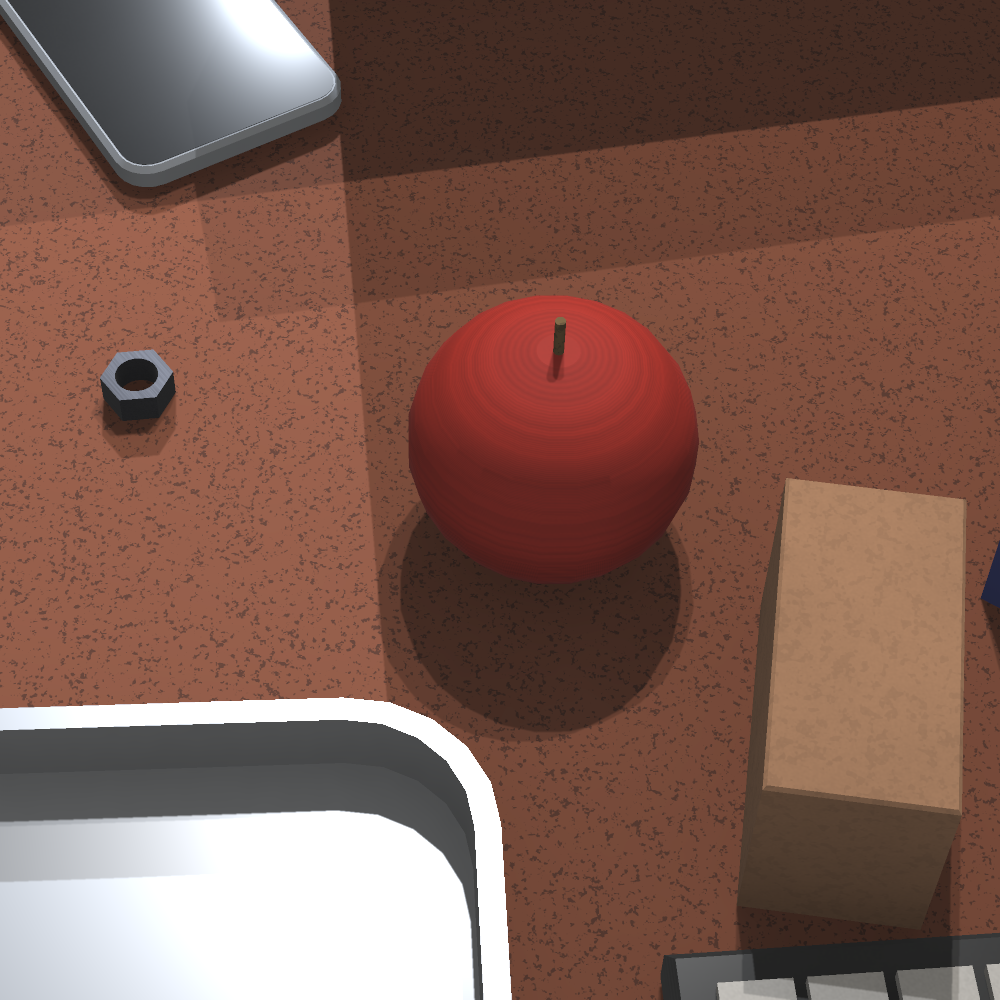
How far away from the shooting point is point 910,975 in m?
0.484

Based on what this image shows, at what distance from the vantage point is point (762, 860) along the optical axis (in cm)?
49.4

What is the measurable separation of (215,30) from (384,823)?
263 mm

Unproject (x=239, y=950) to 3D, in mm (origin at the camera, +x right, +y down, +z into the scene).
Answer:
(-56, 97, 499)

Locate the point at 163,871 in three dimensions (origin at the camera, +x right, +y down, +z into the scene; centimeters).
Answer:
(-7.4, 8.2, 51.0)

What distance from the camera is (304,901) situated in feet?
1.663

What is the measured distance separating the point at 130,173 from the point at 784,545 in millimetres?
231

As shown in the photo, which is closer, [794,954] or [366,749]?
[794,954]

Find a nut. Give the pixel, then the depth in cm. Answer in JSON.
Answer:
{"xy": [135, 371], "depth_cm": 59.7}

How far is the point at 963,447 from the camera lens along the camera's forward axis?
0.593m

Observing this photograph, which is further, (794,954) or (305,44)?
(305,44)

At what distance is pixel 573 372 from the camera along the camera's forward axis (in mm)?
522

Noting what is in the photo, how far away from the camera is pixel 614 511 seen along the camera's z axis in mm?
524

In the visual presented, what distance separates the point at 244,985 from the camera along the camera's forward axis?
494 millimetres

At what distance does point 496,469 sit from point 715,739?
0.082 meters

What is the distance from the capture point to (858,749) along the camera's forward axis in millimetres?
477

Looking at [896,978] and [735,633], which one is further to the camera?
[735,633]

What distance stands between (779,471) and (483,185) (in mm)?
125
